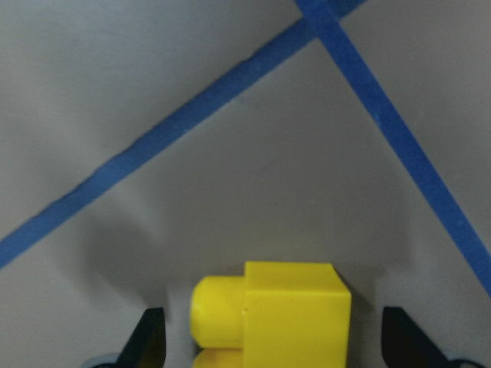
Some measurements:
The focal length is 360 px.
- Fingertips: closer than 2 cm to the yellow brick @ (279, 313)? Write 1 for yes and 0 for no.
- 0
